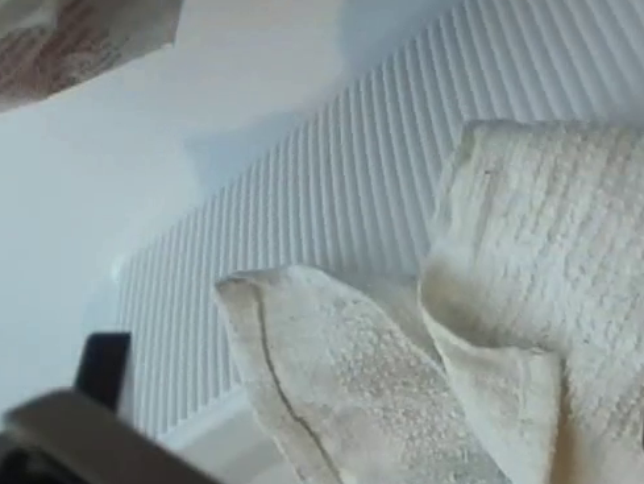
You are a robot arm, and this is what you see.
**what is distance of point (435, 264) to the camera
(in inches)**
Approx. 12.7 inches

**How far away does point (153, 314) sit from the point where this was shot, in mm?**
Approx. 478 millimetres

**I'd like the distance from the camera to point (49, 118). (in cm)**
Approx. 48.6 centimetres

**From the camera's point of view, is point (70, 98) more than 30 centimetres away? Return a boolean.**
True

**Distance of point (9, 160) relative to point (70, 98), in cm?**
Approx. 5.4 centimetres

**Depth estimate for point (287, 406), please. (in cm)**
Approx. 36.4 centimetres

